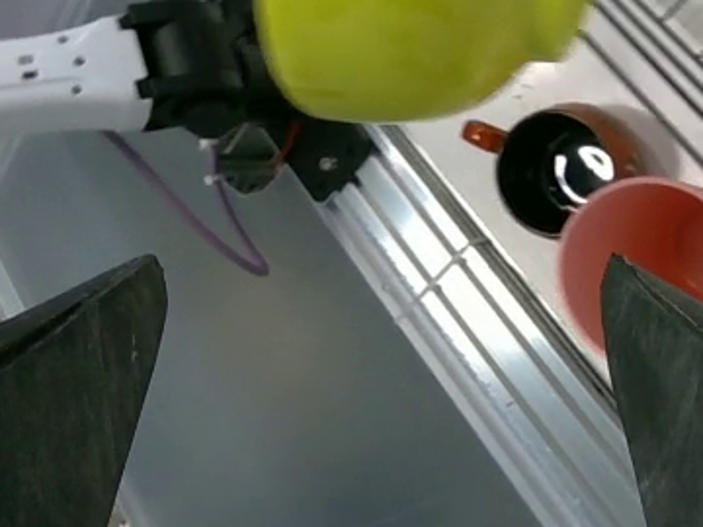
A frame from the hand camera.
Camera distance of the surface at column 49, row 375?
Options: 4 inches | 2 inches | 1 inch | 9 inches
4 inches
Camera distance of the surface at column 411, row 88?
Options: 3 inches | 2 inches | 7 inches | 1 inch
7 inches
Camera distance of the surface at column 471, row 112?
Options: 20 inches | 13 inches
20 inches
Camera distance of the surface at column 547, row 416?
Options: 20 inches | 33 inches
20 inches
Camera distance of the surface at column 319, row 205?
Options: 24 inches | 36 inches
24 inches
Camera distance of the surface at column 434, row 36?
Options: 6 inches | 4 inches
6 inches
